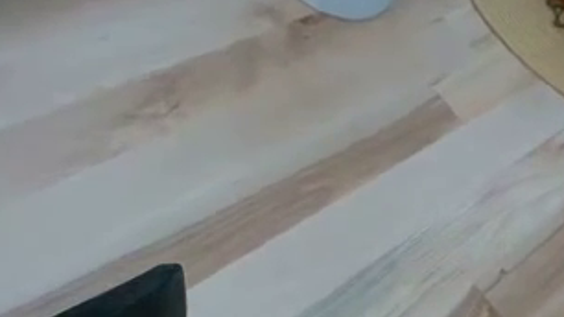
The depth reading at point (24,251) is 311 millimetres.
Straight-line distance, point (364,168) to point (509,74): 168 millimetres.
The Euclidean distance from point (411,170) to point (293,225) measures 94 millimetres.
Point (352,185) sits 374 millimetres from the camera.
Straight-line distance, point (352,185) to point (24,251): 185 millimetres.
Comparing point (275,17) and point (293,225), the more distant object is point (275,17).
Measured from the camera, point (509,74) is 462 millimetres away.
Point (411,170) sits 390 millimetres from the camera.
